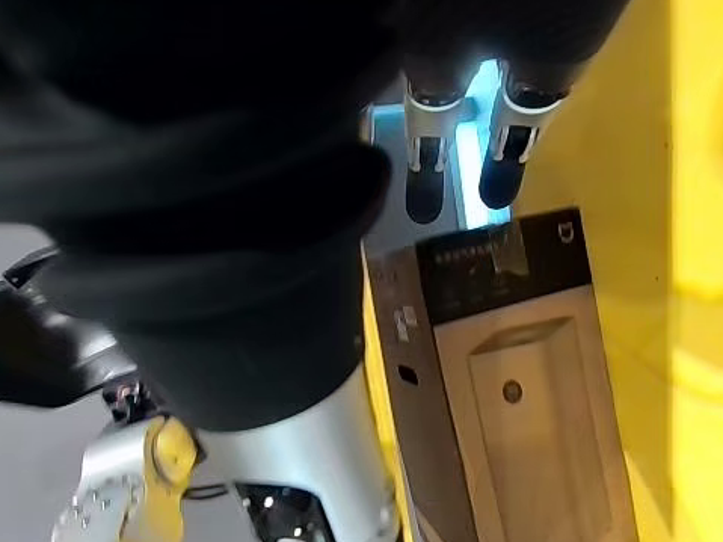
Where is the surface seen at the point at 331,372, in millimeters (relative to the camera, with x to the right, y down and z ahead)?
(-6, 19, 85)

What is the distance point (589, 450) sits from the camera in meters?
0.56

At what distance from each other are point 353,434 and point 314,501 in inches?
0.72

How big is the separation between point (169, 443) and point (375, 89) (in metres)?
0.36

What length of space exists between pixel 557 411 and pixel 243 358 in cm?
56.0

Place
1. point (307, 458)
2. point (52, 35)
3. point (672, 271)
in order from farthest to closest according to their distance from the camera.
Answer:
point (672, 271) > point (307, 458) > point (52, 35)

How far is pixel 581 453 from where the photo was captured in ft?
1.84

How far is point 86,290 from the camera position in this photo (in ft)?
0.21

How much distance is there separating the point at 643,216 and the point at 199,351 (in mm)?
504

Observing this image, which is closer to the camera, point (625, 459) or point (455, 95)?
point (455, 95)

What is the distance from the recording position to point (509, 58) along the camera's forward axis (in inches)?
3.00

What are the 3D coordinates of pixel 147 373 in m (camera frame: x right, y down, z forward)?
(-0.036, 0.018, 0.079)

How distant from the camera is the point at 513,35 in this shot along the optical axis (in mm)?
69

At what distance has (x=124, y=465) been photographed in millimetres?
332

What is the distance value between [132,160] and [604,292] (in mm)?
561

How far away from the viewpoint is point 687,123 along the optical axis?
1.315 feet

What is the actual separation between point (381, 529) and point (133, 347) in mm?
78

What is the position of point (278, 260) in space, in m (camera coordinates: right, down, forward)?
(-0.011, -0.001, 0.064)

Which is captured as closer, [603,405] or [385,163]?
[385,163]

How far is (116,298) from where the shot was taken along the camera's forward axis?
0.06 meters

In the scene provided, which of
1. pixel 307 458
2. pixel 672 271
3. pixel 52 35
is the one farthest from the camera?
pixel 672 271

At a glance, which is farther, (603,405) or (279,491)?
(603,405)

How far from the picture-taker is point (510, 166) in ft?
0.47
